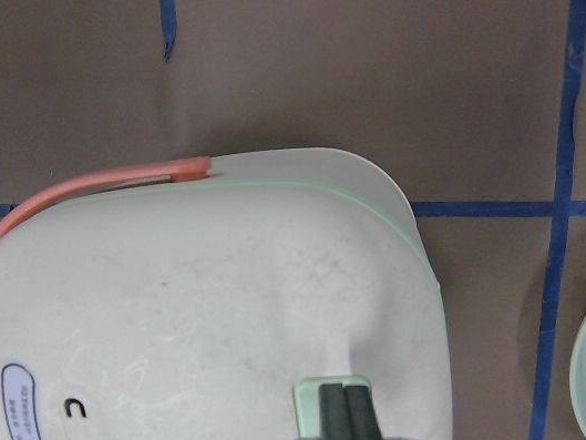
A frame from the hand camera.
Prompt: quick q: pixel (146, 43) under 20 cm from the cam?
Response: no

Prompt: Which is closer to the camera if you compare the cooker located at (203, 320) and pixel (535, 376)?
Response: the cooker located at (203, 320)

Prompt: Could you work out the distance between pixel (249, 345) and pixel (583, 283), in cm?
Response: ~25 cm

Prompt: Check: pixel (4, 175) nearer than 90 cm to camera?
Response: yes

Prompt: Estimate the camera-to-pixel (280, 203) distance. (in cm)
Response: ~17 cm

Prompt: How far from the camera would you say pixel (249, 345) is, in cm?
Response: ~17 cm

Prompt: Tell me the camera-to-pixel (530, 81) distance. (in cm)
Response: ~30 cm

